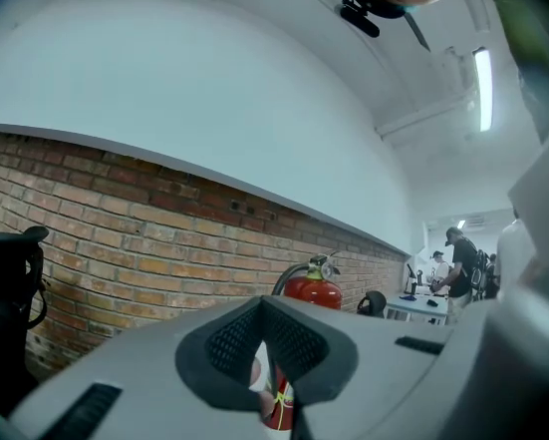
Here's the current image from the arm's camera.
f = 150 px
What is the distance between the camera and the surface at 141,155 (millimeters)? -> I'd say 355 mm.
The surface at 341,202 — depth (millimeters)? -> 828 mm or so.
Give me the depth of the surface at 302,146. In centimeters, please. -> The surface at 302,146 sits about 68.2 cm away.
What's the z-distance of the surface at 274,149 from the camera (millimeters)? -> About 583 mm from the camera.
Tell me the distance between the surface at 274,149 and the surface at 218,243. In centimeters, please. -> Roughly 44.7 cm in a straight line.
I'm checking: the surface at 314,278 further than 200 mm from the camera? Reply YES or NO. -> YES
